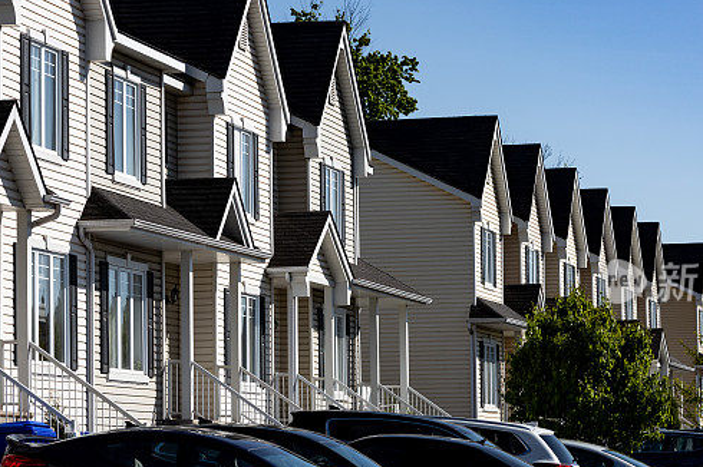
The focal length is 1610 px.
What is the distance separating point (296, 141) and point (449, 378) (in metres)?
13.0

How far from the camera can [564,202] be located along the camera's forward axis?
58.5m

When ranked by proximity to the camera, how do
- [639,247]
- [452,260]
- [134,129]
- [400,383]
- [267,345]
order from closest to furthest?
[134,129] → [267,345] → [400,383] → [452,260] → [639,247]

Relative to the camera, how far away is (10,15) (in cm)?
2322

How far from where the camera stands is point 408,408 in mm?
39298

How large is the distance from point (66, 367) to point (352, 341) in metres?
15.1

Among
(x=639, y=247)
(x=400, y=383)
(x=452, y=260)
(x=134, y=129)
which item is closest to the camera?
(x=134, y=129)

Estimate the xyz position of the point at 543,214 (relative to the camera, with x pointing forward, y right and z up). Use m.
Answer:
(55.46, 6.59, 0.66)

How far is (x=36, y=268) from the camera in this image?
80.4 ft

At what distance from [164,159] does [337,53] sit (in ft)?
32.1

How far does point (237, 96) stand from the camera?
32.2 m

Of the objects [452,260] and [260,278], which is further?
[452,260]

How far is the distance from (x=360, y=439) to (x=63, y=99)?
7.75 m

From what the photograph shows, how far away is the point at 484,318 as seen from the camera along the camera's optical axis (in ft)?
152

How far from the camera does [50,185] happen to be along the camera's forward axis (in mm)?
24744

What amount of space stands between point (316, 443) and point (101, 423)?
7.30 meters

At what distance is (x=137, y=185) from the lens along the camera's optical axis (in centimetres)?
2819

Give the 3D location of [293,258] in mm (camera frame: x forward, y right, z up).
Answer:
(33247, -1199, -519)

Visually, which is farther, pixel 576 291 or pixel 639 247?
pixel 639 247

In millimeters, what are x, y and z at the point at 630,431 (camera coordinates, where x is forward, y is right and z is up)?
(34212, 5944, -4231)

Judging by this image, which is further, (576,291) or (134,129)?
(576,291)

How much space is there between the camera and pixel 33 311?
24280mm

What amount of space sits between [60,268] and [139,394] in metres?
3.89
